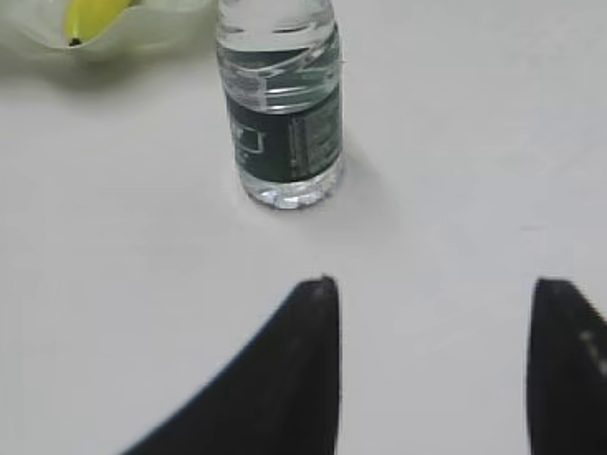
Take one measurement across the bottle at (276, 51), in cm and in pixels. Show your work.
Real size ≈ 5.7 cm
Opposite edges: (217, 52), (341, 50)
Size in the image = √((341 - 217)² + (52 - 50)²) = 124 px
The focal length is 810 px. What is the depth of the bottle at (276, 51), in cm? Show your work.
Distance = focal length · real size / size in the image = 810 · 5.7 / 124 = 37.2 cm
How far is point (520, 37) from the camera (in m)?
0.56
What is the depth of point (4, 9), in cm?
54.4
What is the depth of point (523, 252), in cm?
43.3
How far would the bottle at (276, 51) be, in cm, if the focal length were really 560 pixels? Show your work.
Distance = focal length · real size / size in the image = 560 · 5.7 / 124 = 25.7 cm
